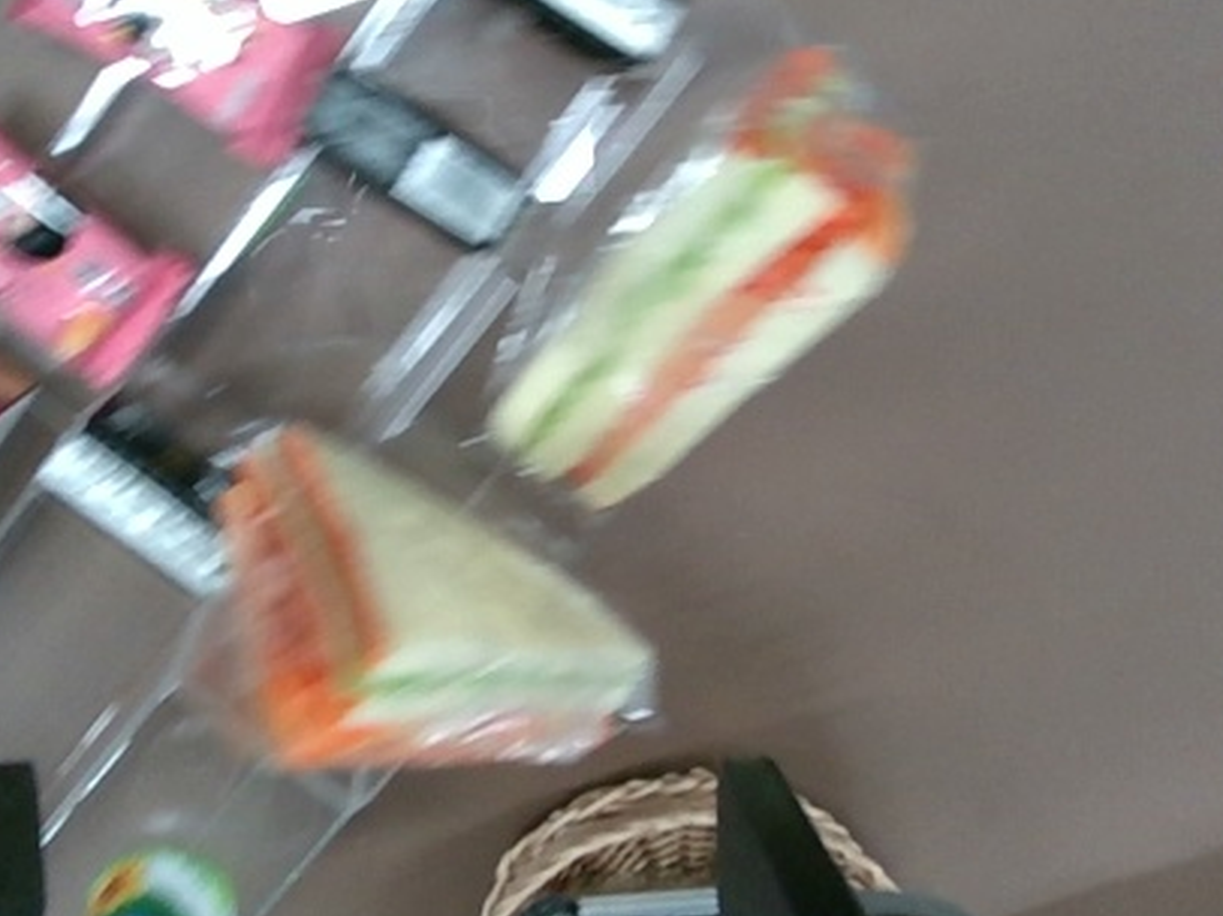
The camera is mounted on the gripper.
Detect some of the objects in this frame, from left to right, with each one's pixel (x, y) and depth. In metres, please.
wrapped triangle sandwich: [378, 622]; 0.275 m
wrapped triangle sandwich: [760, 245]; 0.265 m

